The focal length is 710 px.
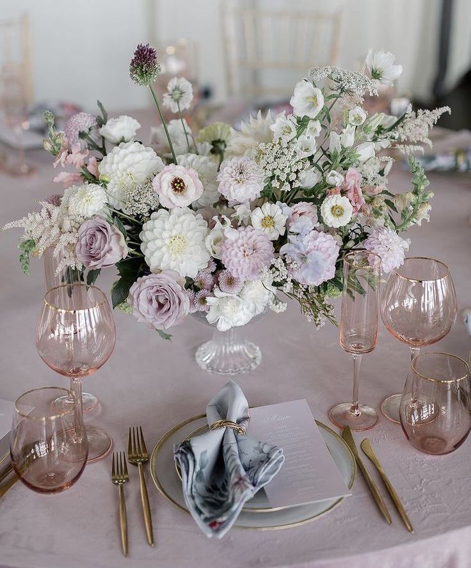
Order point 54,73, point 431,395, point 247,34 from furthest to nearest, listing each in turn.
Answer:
1. point 54,73
2. point 247,34
3. point 431,395

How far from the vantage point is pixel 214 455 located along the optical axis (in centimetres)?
95

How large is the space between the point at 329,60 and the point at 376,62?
8.31ft

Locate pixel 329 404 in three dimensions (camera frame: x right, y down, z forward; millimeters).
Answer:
(155, 198, 1161)

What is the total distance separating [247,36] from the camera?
11.9 feet

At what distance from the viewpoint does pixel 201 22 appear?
15.2 ft

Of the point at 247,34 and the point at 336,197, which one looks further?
the point at 247,34

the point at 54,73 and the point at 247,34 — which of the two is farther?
the point at 54,73

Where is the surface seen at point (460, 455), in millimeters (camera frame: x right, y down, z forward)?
(326, 249, 1023)

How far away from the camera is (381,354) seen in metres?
1.31

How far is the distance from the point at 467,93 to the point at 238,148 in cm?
467

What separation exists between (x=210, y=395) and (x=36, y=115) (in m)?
1.66

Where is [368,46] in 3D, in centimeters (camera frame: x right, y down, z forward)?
(91, -164, 486)

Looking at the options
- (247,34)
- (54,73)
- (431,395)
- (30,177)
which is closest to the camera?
(431,395)

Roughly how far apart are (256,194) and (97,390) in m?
0.45

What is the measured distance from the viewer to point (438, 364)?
1.03m

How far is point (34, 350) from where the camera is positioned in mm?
1332

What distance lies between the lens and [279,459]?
3.08 feet

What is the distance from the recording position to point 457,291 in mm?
1498

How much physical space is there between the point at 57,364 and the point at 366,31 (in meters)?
4.33

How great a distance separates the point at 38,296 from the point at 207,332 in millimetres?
396

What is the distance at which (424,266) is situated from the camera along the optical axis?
1.19 metres

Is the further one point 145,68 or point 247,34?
point 247,34
